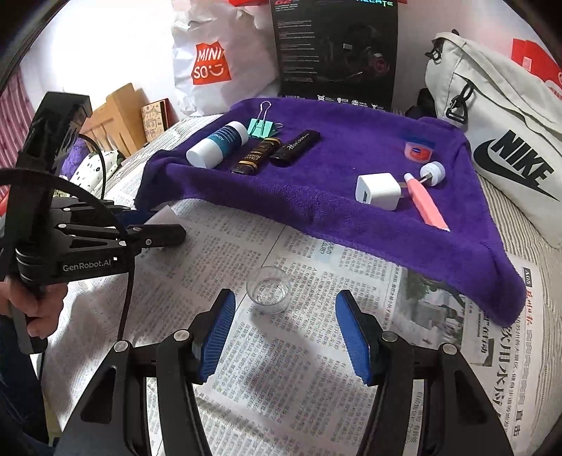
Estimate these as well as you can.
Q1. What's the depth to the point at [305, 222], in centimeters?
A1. It's roughly 15.9 cm from the lens.

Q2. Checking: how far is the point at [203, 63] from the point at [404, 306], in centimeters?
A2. My estimate is 44.1 cm.

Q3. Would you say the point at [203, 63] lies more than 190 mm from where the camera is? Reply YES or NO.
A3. YES

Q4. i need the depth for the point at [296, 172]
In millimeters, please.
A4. That's 213 mm.

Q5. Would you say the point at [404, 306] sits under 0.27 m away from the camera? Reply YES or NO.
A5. YES

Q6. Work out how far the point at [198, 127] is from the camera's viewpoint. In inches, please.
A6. It's about 13.7 in away.

